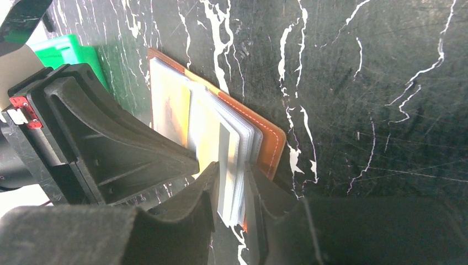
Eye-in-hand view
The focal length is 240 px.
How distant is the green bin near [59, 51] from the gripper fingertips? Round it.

The gap from the gripper tips to the green bin is around 32 centimetres.

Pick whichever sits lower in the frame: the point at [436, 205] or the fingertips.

In the frame, the point at [436, 205] appears lower than the fingertips.

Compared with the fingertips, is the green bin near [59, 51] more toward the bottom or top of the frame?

The green bin near [59, 51] is closer to the top edge than the fingertips.

